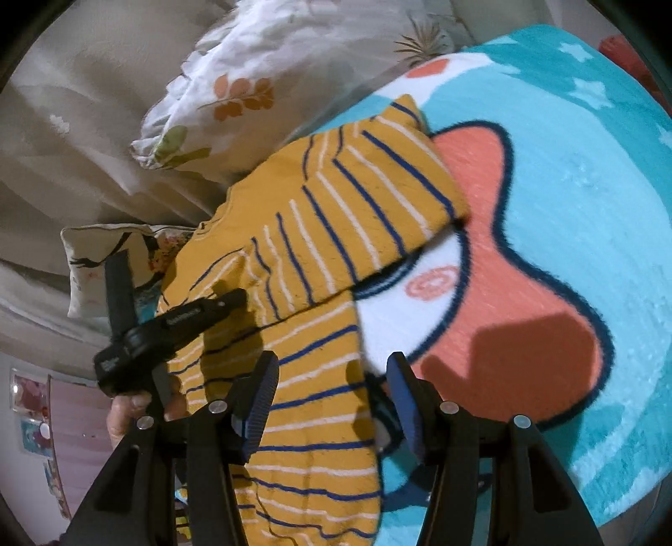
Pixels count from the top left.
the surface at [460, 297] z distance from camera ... 14.9 cm.
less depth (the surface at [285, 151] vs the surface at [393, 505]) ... The surface at [393, 505].
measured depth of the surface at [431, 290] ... 16.4 cm.
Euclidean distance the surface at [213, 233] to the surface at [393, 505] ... 41.0 cm.
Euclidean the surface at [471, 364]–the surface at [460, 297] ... 4.3 cm.
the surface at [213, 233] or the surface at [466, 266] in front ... The surface at [466, 266].
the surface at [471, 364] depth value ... 13.5 cm.
